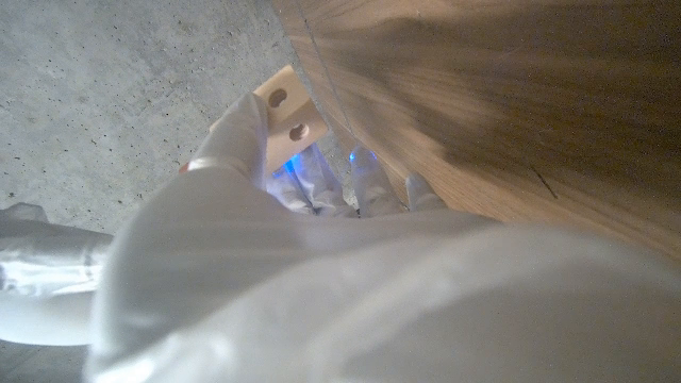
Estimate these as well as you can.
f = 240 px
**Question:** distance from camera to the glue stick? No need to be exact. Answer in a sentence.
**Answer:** No glue stick in view, so I can't say.

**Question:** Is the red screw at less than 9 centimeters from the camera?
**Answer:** I can't spot any red screw.

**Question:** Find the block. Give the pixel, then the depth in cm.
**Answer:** (285, 106), 14 centimeters

